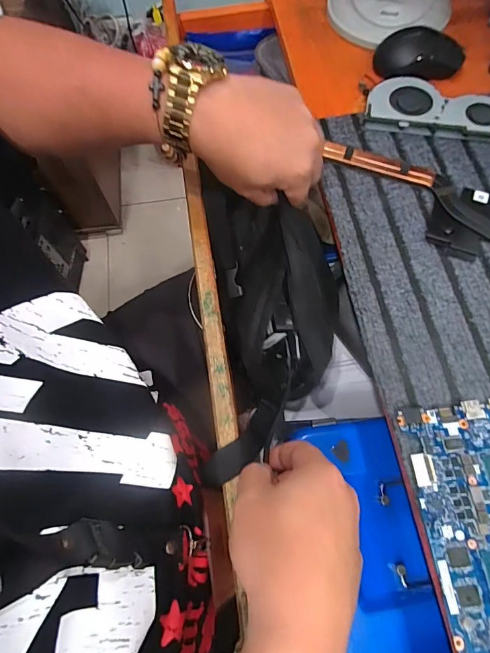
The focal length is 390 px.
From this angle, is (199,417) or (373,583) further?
(199,417)

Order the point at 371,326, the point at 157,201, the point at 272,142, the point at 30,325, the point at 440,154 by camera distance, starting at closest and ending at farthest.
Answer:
the point at 30,325
the point at 272,142
the point at 371,326
the point at 440,154
the point at 157,201

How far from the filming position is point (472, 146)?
413 mm

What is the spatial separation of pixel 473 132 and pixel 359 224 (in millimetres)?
172

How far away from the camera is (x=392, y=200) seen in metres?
0.393

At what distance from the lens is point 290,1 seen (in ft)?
1.771

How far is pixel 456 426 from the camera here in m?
0.305

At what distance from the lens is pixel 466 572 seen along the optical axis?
10.66 inches

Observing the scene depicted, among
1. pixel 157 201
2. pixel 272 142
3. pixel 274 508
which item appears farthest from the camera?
pixel 157 201

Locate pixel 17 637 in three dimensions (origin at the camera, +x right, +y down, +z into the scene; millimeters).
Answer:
(-125, 170, 214)

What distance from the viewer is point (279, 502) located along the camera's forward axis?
244 millimetres

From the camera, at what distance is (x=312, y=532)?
22.4cm

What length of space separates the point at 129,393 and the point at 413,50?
1.584ft

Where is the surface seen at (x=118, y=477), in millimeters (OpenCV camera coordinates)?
(-101, 120, 309)

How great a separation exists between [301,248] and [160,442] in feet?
0.745

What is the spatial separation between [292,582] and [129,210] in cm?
135.1

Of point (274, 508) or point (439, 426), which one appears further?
point (439, 426)

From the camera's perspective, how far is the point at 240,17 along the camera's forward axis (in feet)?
1.869

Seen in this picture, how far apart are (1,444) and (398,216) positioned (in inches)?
14.97

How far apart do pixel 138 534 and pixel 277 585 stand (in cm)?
13.1

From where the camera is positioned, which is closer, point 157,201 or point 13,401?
point 13,401

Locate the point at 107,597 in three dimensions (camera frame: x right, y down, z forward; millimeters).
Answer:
(-97, 192, 276)

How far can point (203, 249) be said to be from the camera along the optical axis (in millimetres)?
385
